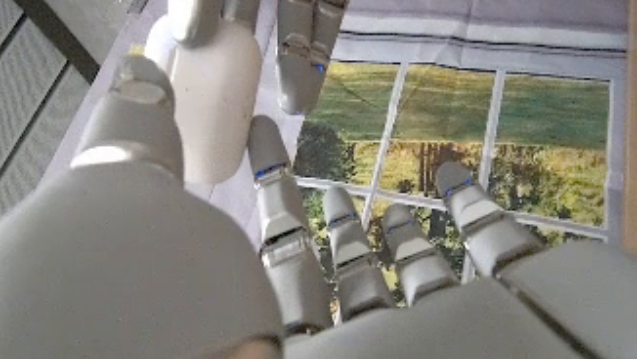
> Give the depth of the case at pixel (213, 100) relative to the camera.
16.0 centimetres
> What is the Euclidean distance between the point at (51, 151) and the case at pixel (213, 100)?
153.2 centimetres
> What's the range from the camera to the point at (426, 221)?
52.0 centimetres
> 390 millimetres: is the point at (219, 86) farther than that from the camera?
no
